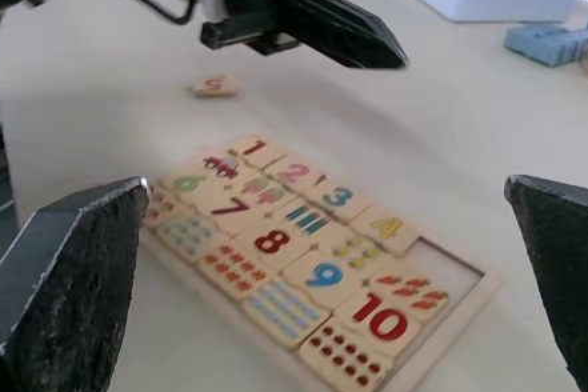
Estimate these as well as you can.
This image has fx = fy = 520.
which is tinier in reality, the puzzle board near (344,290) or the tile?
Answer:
tile
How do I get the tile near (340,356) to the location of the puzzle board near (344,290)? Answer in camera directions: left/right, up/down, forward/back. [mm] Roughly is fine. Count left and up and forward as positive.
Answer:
(-6, +22, +33)
